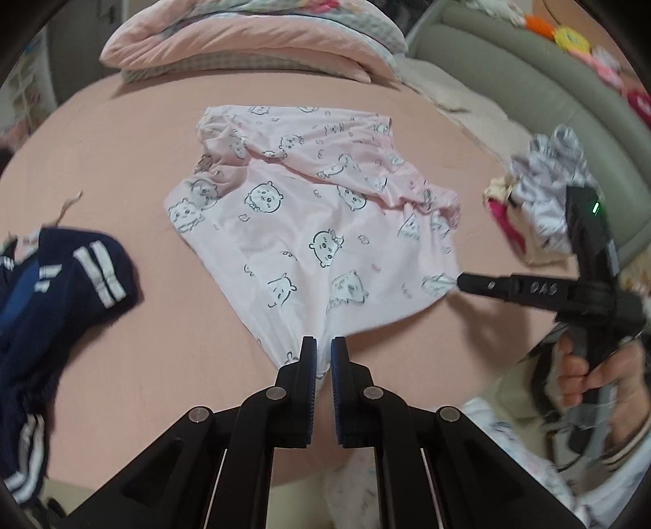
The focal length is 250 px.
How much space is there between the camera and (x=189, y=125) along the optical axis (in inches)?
13.06

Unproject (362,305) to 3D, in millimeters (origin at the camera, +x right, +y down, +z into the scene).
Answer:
(33, 24, 208)

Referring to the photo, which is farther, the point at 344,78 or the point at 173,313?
the point at 344,78

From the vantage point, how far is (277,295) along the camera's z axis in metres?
0.21

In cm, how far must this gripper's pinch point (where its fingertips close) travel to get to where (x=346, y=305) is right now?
7.5

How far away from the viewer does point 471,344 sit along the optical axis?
230 mm

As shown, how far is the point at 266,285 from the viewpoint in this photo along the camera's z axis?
8.34 inches

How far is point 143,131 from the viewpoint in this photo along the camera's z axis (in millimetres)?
312

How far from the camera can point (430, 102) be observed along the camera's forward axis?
0.61 metres

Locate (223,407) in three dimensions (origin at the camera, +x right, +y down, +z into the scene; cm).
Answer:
(-7.8, 10.2, 16.6)

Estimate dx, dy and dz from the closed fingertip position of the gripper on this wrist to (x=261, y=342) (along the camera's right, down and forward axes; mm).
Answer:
(-50, 18, 64)

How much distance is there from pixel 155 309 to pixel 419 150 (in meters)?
0.48

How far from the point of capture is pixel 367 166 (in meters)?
0.31

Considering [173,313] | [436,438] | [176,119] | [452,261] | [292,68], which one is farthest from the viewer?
[292,68]

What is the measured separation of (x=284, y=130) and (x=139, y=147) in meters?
0.25

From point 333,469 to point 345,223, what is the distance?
0.23 metres

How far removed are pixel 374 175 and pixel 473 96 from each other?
0.81m

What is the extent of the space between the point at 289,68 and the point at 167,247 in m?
0.66

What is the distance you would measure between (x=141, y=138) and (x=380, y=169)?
16.02 inches

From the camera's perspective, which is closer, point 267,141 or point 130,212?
point 130,212

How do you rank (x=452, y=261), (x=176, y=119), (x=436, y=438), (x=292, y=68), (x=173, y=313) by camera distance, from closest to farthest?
1. (x=436, y=438)
2. (x=173, y=313)
3. (x=452, y=261)
4. (x=176, y=119)
5. (x=292, y=68)

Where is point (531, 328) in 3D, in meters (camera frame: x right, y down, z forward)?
(0.296, 0.073, 0.259)

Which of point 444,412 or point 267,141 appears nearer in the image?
point 444,412

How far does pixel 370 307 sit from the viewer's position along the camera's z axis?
0.21m

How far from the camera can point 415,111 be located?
527 millimetres

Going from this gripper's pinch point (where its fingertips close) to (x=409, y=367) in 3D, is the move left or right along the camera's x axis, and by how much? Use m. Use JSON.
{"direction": "right", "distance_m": 0.080}

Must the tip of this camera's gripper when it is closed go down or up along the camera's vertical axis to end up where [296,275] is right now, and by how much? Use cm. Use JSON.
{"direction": "up", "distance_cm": 3.6}
